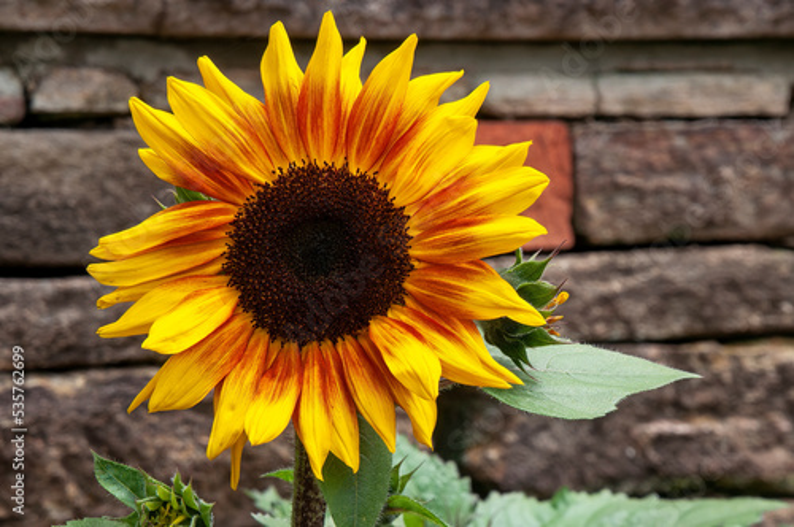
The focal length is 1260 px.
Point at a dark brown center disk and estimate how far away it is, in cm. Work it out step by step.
Position in the image: (318, 253)
Edges: (237, 289), (404, 213)
Span in the image = sqrt((404 - 237)^2 + (289 - 213)^2) = 183 px
True span ≈ 5.9 cm
Distance = focal length * true span / span in the image = 1260 * 5.9 / 183 = 40.6 cm
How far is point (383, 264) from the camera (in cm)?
40.2
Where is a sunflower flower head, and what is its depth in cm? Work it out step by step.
Position in the image: (321, 248)
Edges: (131, 407), (486, 89)
Span in the image = sqrt((486 - 131)^2 + (407 - 89)^2) = 477 px
True span ≈ 15.0 cm
Distance = focal length * true span / span in the image = 1260 * 15.0 / 477 = 39.6 cm
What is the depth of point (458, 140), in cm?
38.8
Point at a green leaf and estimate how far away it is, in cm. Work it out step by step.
Position in the image: (580, 380)
Edges: (483, 389), (696, 375)
Span in the image = sqrt((696 - 483)^2 + (389 - 375)^2) = 213 px
True span ≈ 6.9 cm
Distance = focal length * true span / span in the image = 1260 * 6.9 / 213 = 40.8 cm
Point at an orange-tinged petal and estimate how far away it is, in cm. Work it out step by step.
Position in the image: (323, 96)
Edges: (318, 159), (327, 11)
Span in the image = sqrt((327 - 318)^2 + (159 - 11)^2) = 148 px
True span ≈ 4.7 cm
Distance = focal length * true span / span in the image = 1260 * 4.7 / 148 = 40.0 cm
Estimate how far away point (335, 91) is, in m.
0.399
